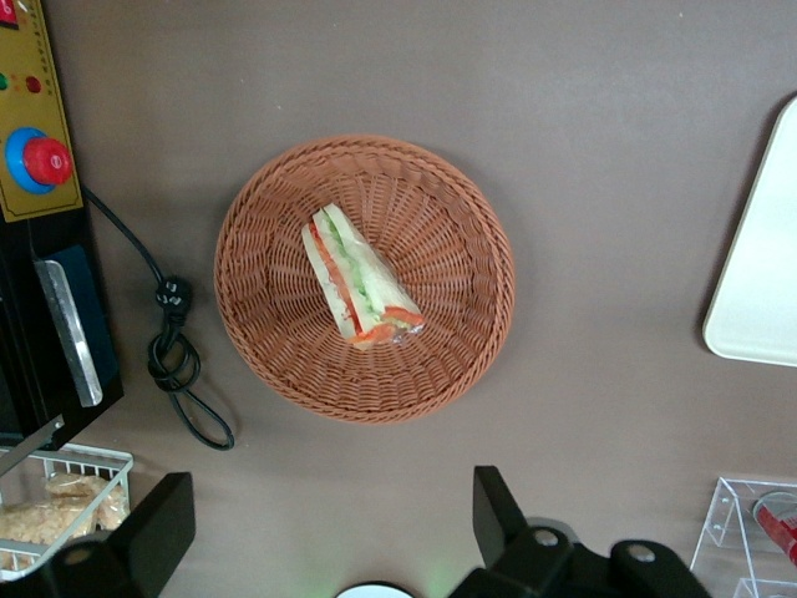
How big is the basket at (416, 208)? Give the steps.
True size ~ 29.1 cm
Edges: (216, 279), (513, 279)
Size in pixels = 513 - 216 = 297 px
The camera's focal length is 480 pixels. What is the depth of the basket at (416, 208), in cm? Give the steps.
Depth = focal length * true size / size in pixels = 480 * 29.1 / 297 = 47.0 cm
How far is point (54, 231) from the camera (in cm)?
47.0
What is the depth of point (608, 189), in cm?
47.4
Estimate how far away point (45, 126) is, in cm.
45.2
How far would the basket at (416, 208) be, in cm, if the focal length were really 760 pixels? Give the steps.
Depth = focal length * true size / size in pixels = 760 * 29.1 / 297 = 74.5 cm
